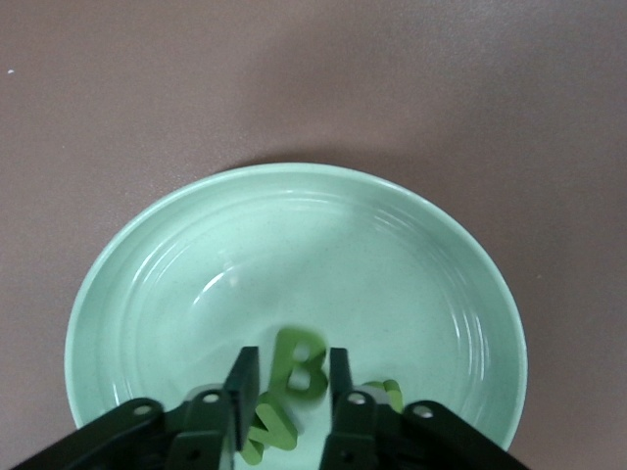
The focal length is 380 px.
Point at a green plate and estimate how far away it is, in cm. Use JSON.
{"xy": [334, 252], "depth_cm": 17.2}
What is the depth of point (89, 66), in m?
0.16
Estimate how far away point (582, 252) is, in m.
0.18
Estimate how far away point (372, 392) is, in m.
0.15
